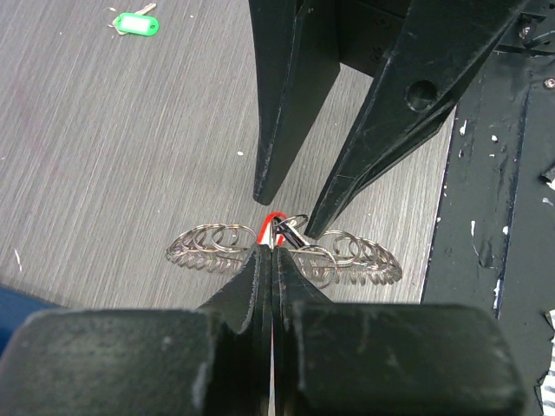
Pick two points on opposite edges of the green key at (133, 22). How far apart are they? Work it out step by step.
Actual size ≈ 4.9 cm
Endpoints: (116, 20), (158, 27)
Apparent size = √((158 - 116)² + (27 - 20)²) = 43 px
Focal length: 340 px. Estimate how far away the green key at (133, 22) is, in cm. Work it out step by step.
Distance = focal length · actual size / apparent size = 340 · 4.9 / 43 = 38.7 cm
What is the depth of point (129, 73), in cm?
35.9
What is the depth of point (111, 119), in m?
0.349
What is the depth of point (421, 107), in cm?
9.8
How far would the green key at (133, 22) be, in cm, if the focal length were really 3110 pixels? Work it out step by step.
Distance = focal length · actual size / apparent size = 3110 · 4.9 / 43 = 354.4 cm
